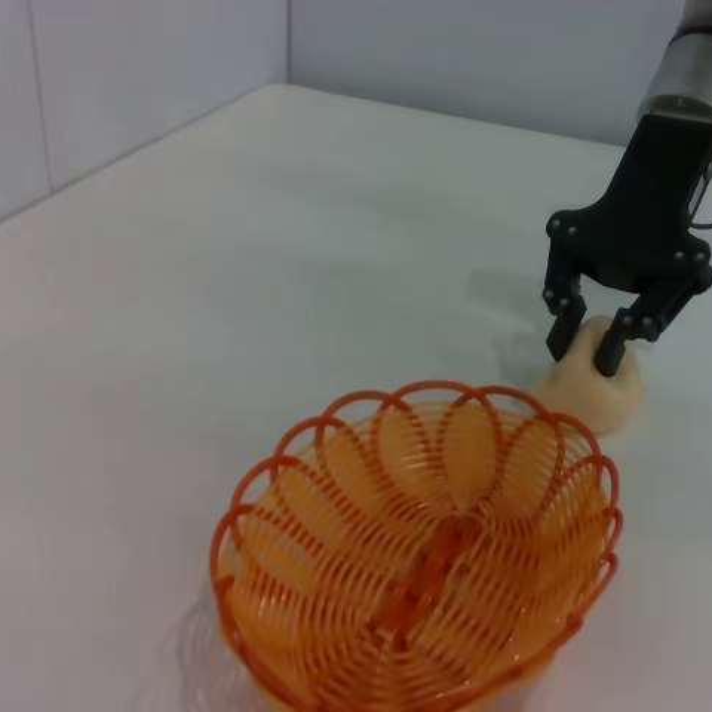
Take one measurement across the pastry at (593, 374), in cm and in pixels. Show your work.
Actual span ≈ 4.9 cm
Edges: (567, 353), (636, 409)
Span in the image = √((636 - 567)² + (409 - 353)²) = 89 px
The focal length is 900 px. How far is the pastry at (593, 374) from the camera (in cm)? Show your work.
Distance from the camera = focal length × actual span / span in the image = 900 × 4.9 / 89 = 49.6 cm
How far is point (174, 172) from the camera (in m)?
0.684
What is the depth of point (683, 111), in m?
0.464
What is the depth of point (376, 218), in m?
0.660
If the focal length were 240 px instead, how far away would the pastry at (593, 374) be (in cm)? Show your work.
Distance from the camera = focal length × actual span / span in the image = 240 × 4.9 / 89 = 13.2 cm
